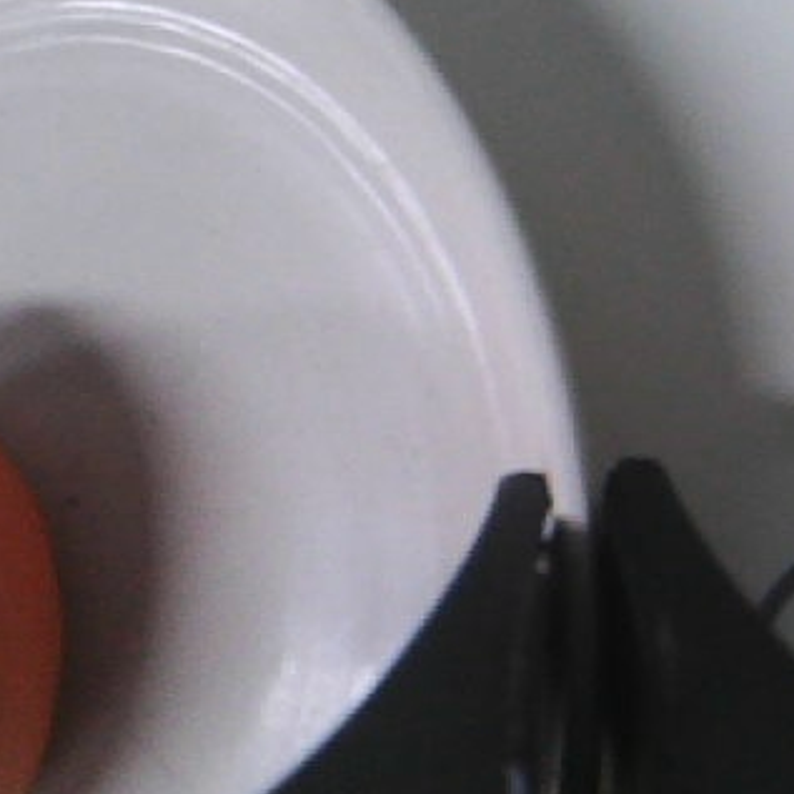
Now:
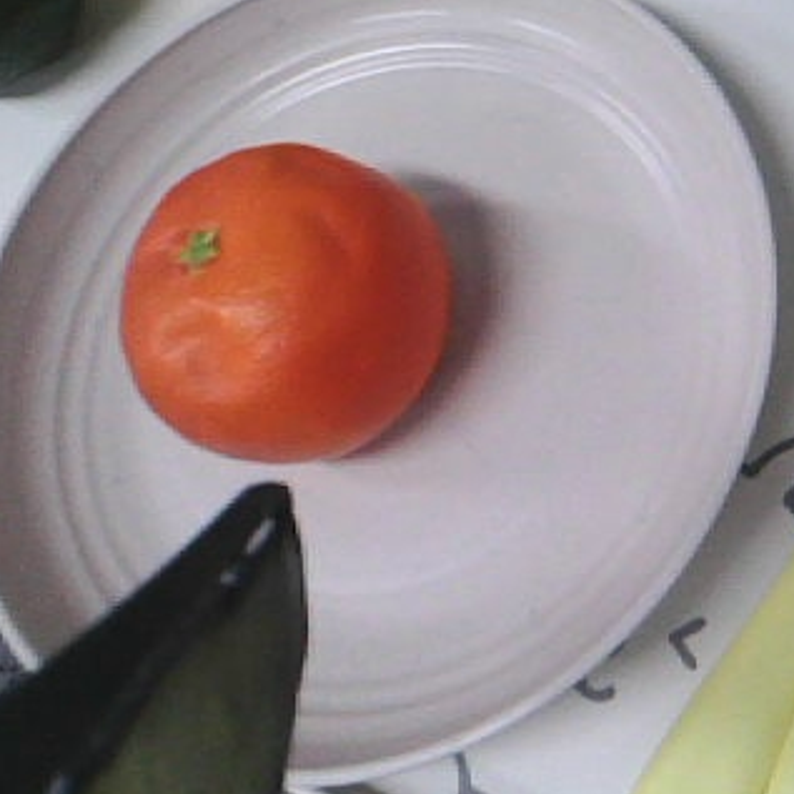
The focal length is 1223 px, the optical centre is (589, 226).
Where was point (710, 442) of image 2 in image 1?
hidden
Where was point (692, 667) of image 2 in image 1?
out of view
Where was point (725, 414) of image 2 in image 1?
hidden
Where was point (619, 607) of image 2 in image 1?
out of view
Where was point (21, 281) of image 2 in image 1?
out of view
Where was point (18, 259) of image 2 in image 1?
out of view
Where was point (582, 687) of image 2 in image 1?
out of view
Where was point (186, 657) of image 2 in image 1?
on the gripper
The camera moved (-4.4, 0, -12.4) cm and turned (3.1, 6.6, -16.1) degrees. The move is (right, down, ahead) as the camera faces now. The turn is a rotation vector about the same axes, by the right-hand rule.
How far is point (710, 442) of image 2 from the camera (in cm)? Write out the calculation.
Same point in image 1: hidden, so can't triangulate
Depth ≈ 25.3 cm
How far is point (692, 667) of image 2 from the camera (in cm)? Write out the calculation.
Same point in image 1: out of view, so can't triangulate
Depth ≈ 23.6 cm
